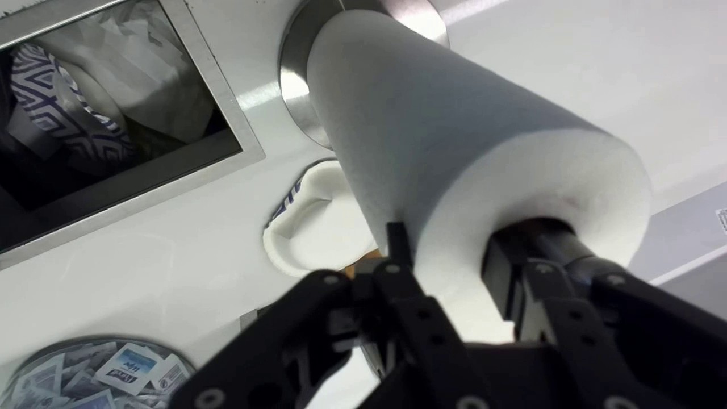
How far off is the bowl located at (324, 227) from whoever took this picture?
It's 453 millimeters away.
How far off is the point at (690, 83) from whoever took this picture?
It's 540 millimeters away.
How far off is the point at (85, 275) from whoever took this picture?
It's 441 millimeters away.
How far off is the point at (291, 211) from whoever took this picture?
It's 456 millimeters away.
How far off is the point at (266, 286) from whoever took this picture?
It's 516 millimeters away.
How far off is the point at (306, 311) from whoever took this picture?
It's 104 millimeters away.
